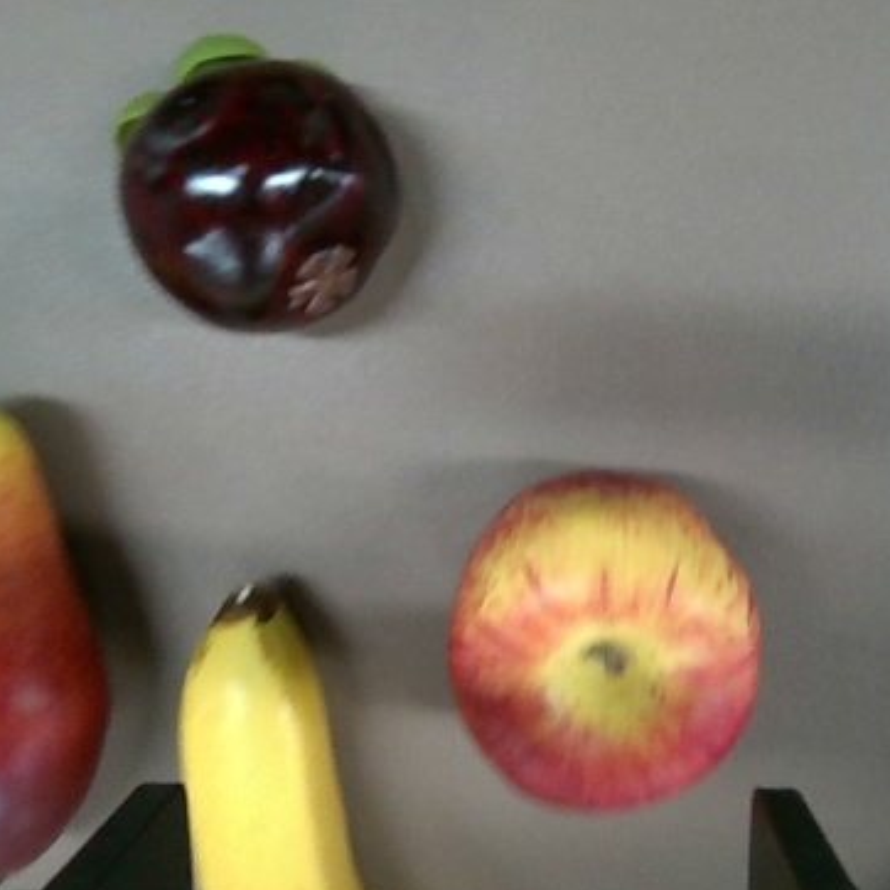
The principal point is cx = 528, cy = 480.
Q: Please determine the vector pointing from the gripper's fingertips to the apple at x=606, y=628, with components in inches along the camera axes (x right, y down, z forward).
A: (1.0, -1.2, 1.3)
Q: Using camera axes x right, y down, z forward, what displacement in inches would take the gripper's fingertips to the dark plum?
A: (-1.8, -4.8, 1.2)
